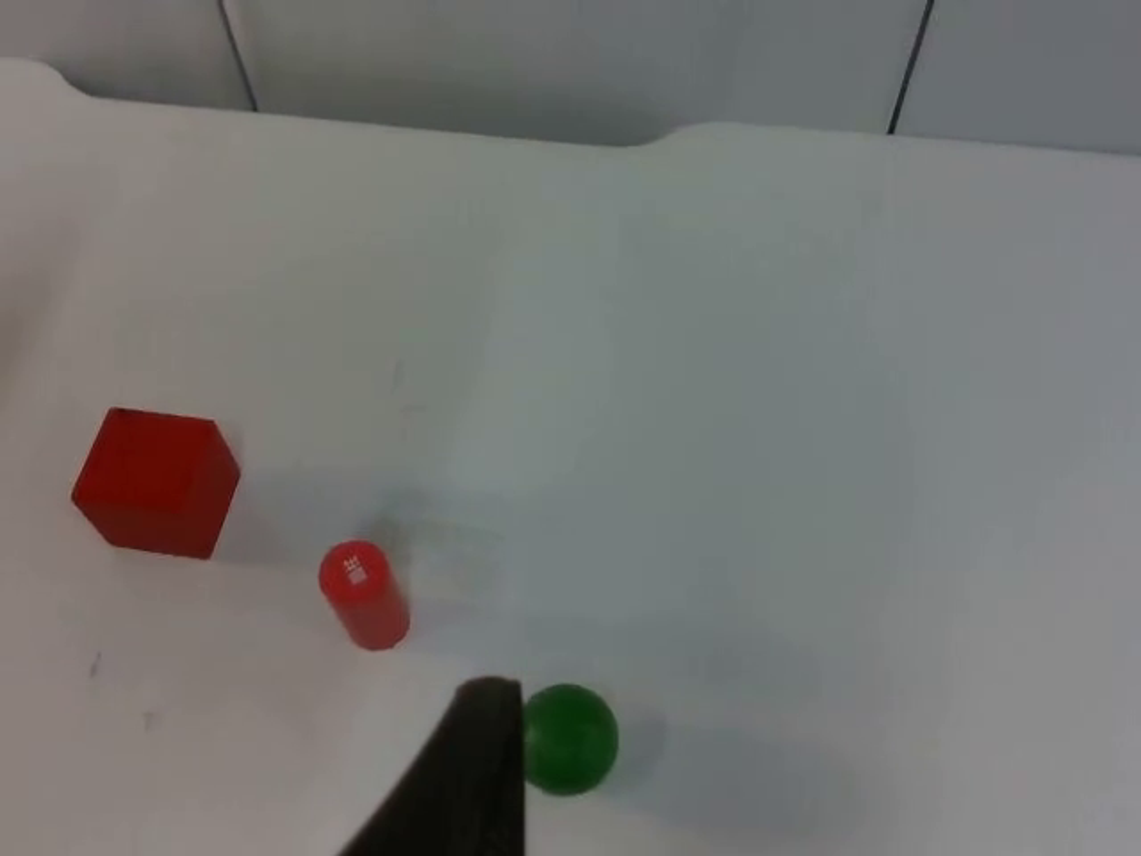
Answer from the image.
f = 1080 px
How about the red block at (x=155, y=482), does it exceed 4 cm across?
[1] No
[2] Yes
[2]

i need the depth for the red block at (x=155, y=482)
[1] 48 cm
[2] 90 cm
[1]

